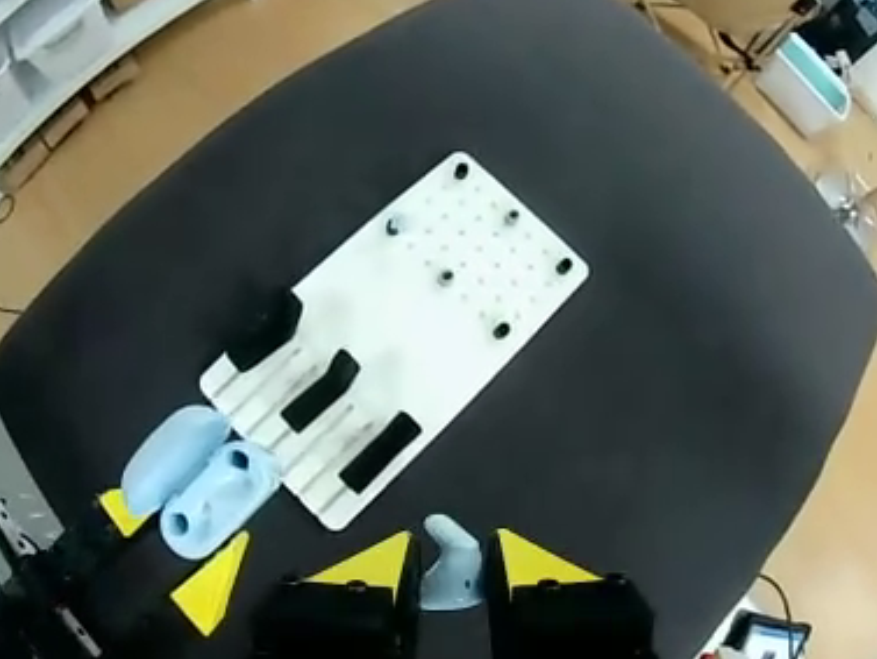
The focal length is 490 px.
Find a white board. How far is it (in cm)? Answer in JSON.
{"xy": [436, 294], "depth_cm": 38.4}
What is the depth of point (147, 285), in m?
0.352
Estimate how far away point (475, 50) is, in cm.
44.6
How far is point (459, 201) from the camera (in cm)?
40.2
